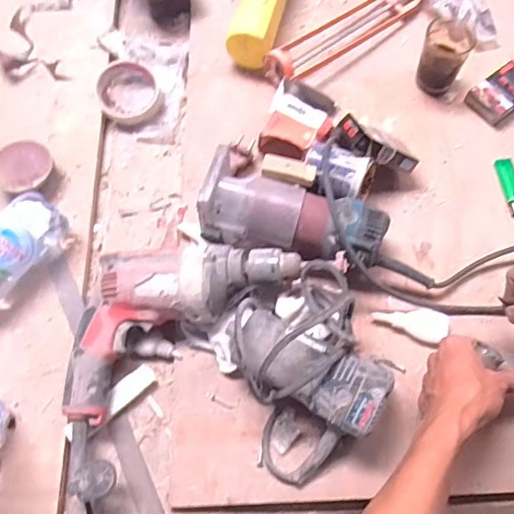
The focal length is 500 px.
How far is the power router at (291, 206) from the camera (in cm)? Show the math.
Edge pixels: (202, 183), (375, 255)
True size ≈ 21.9 cm
Apparent size = sqrt((375 - 202)^2 + (255 - 183)^2) = 187 px
Distance from the camera = focal length * true size / apparent size = 500 * 21.9 / 187 = 58.6 cm
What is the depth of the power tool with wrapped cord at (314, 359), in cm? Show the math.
Edge pixels: (239, 293), (324, 463)
True size ≈ 19.6 cm
Apparent size = sqrt((324 - 239)^2 + (463 - 293)^2) = 190 px
Distance from the camera = focal length * true size / apparent size = 500 * 19.6 / 190 = 51.6 cm
